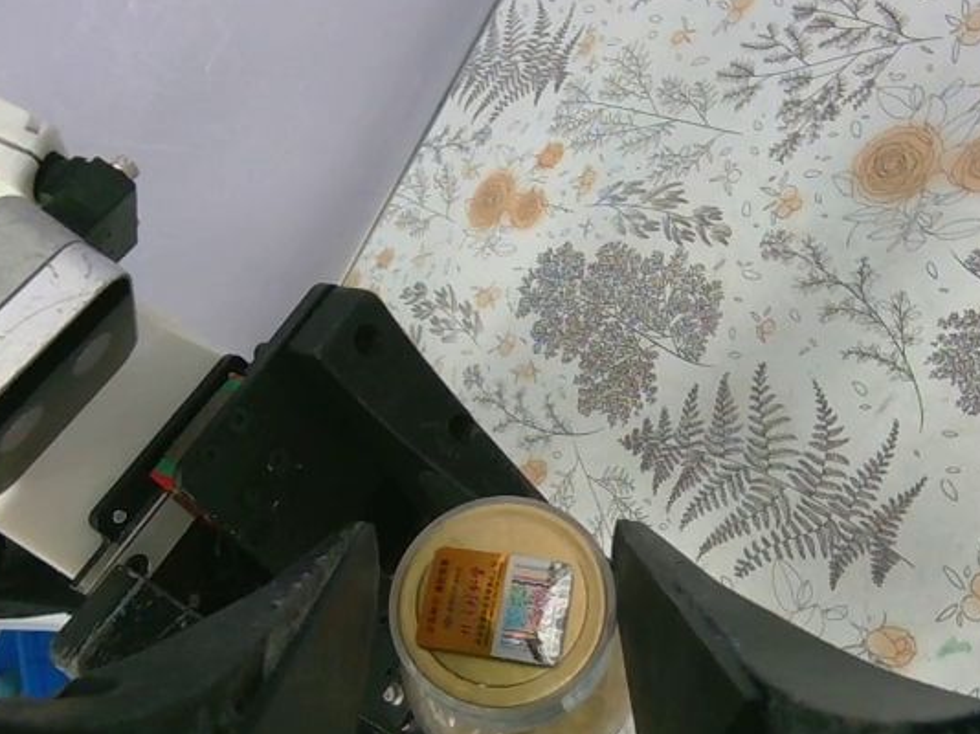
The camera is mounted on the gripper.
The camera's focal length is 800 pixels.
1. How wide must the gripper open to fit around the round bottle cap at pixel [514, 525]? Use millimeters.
38mm
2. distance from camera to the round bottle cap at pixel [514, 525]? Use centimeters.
14cm
